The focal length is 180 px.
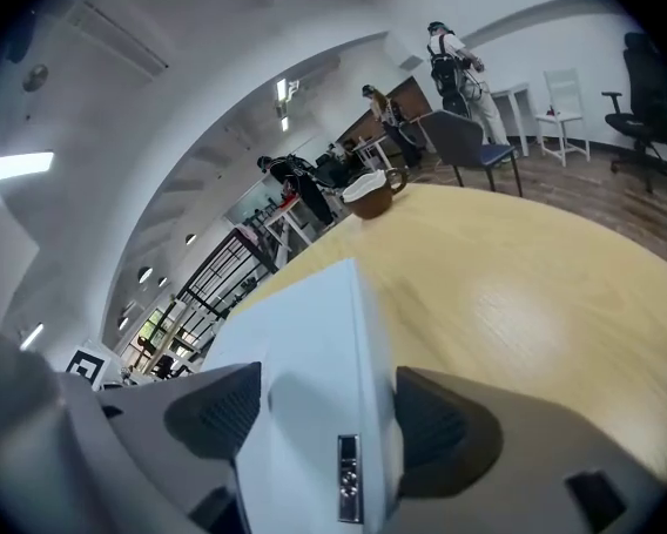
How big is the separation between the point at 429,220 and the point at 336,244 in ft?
0.653

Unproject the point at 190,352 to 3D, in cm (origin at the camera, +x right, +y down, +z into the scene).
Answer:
(-307.2, 180.3, 289.9)

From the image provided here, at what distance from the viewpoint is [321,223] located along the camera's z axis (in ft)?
11.819

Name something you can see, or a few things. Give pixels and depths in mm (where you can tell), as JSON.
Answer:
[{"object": "small metal clip", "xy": [350, 479]}, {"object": "cup", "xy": [368, 195], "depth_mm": 320}, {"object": "folder", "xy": [304, 330]}]

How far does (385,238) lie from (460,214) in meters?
0.122

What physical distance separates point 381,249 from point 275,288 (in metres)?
0.287

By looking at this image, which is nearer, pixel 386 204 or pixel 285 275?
pixel 386 204

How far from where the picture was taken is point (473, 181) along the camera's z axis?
5.229 feet

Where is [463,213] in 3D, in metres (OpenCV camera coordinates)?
(0.185, -0.079, 0.217)

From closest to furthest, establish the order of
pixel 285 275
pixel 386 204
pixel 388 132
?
1. pixel 386 204
2. pixel 285 275
3. pixel 388 132

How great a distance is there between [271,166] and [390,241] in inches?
114.39

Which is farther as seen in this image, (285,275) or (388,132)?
(388,132)

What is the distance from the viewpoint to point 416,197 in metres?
0.327

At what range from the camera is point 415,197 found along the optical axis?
330mm

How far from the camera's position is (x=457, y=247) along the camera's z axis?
7.33 inches

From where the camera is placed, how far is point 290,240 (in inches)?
172.14

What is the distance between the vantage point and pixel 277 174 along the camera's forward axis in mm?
2589

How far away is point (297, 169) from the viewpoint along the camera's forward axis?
8.347 feet
